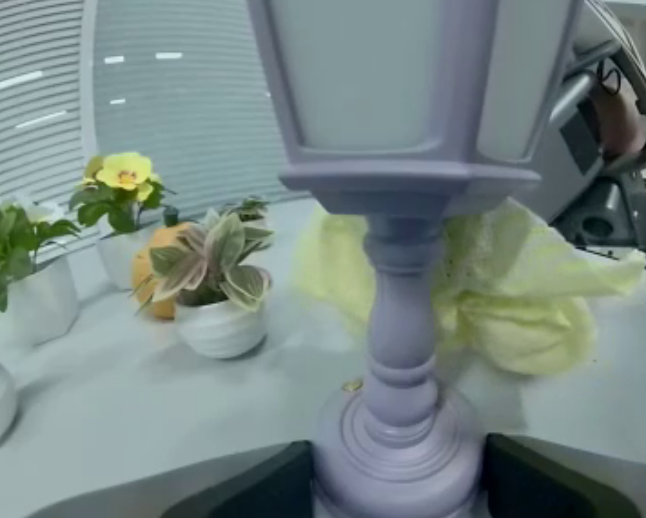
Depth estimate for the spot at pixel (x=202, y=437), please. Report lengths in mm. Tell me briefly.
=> 121 millimeters.
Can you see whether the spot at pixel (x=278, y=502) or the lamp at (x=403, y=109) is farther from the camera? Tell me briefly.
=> It's the spot at pixel (x=278, y=502).
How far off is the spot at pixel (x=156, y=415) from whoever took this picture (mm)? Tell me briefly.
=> Approximately 137 millimeters.
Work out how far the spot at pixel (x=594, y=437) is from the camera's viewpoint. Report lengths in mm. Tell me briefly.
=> That's 70 millimeters.
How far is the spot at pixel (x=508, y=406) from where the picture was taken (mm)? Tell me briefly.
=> It's roughly 104 millimeters from the lens.
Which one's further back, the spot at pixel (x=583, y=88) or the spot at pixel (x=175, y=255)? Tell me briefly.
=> Looks like the spot at pixel (x=175, y=255).
